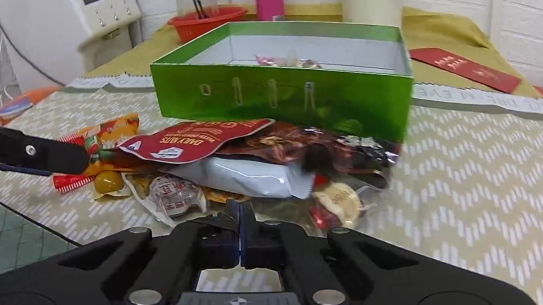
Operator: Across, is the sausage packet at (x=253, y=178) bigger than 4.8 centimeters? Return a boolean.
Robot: false
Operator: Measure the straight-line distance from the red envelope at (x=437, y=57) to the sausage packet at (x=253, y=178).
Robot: 45.6 centimeters
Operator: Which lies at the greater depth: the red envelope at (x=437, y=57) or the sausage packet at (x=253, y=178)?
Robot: the red envelope
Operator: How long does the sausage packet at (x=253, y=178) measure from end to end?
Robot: 10.9 centimeters
